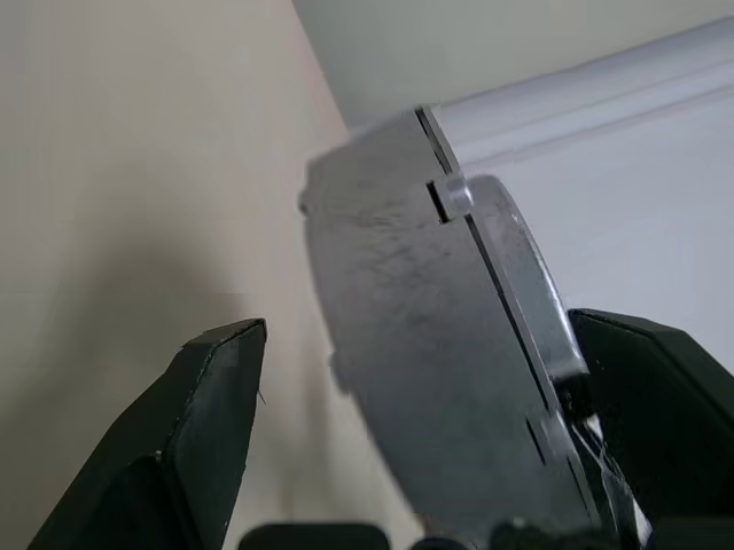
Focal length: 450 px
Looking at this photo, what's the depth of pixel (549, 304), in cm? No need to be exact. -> The camera is 9 centimeters from pixel (549, 304).
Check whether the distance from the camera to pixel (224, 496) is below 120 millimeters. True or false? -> True
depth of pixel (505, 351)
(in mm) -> Pixel (505, 351) sits about 85 millimeters away.
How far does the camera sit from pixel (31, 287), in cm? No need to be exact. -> Pixel (31, 287) sits about 11 centimeters away.
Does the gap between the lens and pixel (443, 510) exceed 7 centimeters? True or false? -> True
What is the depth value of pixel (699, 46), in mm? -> Maybe 874 millimeters.
